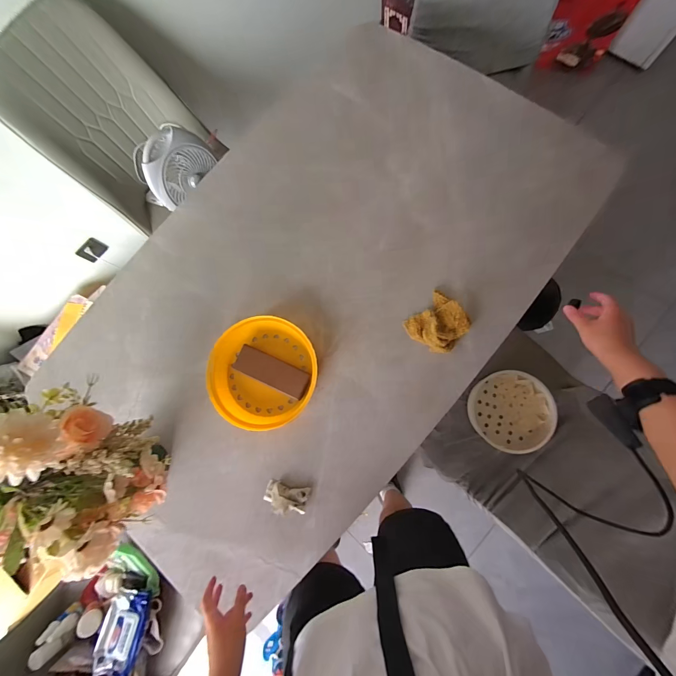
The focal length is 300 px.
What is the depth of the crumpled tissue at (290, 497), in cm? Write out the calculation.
Endpoints: (264, 493), (307, 503)
True size ≈ 8.5 cm
Apparent size = √((307 - 264)² + (503 - 493)²) = 44 px
Depth = focal length · true size / apparent size = 300 · 8.5 / 44 = 58.0 cm
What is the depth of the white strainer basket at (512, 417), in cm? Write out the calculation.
Endpoints: (466, 411), (557, 411)
True size ≈ 23.8 cm
Apparent size = 557 - 466 = 91 px
Depth = focal length · true size / apparent size = 300 · 23.8 / 91 = 78.5 cm
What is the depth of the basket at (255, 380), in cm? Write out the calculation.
Endpoints: (262, 315), (262, 431)
True size ≈ 23.6 cm
Apparent size = 431 - 315 = 116 px
Depth = focal length · true size / apparent size = 300 · 23.6 / 116 = 61.0 cm
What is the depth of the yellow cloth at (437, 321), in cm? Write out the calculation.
Endpoints: (416, 341), (456, 301)
True size ≈ 11.5 cm
Apparent size = √((456 - 416)² + (341 - 301)²) = 57 px
Depth = focal length · true size / apparent size = 300 · 11.5 / 57 = 60.5 cm
